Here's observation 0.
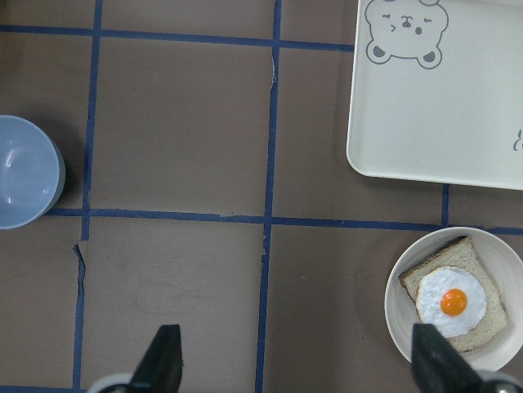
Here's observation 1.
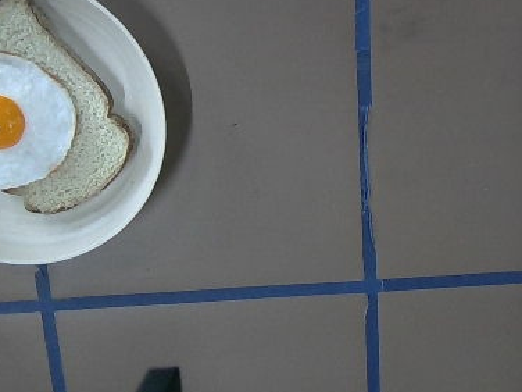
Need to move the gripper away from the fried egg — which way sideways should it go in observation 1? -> right
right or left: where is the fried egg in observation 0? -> right
